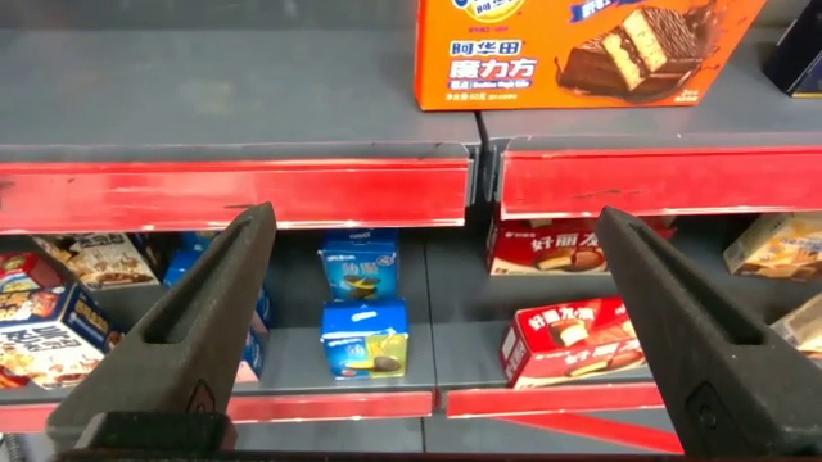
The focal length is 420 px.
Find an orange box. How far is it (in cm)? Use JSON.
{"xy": [511, 53], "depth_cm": 22.9}
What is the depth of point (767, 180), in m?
0.249
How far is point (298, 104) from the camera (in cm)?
26.1
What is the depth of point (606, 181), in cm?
24.6
